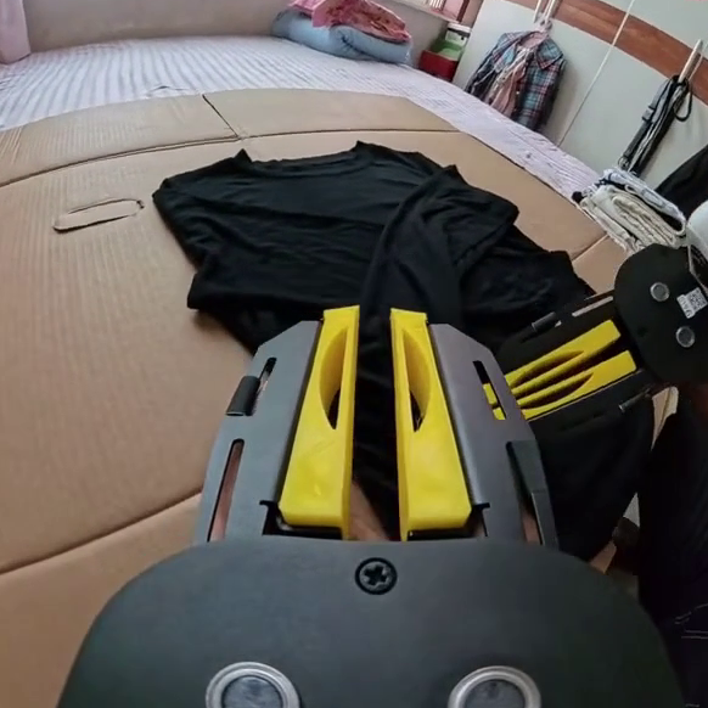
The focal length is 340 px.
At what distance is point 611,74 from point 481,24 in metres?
1.41

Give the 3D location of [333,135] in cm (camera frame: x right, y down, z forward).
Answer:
(-5.9, -58.8, 80.5)

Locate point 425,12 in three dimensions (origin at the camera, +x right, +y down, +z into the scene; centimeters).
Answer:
(68.1, -329.7, 221.7)

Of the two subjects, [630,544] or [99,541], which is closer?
[99,541]

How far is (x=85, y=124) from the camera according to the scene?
574 millimetres

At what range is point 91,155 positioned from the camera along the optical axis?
517mm

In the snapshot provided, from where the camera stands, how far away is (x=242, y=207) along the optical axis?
1.649 ft

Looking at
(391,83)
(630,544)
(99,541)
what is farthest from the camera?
(391,83)

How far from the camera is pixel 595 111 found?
6.225 ft

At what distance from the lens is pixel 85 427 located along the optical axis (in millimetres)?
273

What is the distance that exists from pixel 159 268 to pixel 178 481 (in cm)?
28.4

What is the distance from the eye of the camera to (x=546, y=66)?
6.065ft

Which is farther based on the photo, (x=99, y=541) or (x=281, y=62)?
(x=281, y=62)

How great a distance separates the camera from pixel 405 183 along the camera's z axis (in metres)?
0.70

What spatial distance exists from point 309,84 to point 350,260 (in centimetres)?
117.9

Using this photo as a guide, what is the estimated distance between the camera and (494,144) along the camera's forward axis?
1.23m

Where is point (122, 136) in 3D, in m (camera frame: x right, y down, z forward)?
(-0.546, -0.480, 0.578)

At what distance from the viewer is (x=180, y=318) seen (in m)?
0.38

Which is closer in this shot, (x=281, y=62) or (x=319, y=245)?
(x=319, y=245)

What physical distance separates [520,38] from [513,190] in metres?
2.59

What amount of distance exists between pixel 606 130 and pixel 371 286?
118.79 inches

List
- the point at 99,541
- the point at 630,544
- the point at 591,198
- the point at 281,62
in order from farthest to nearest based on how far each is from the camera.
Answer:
the point at 281,62 → the point at 591,198 → the point at 630,544 → the point at 99,541

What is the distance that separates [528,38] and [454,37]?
0.96 m
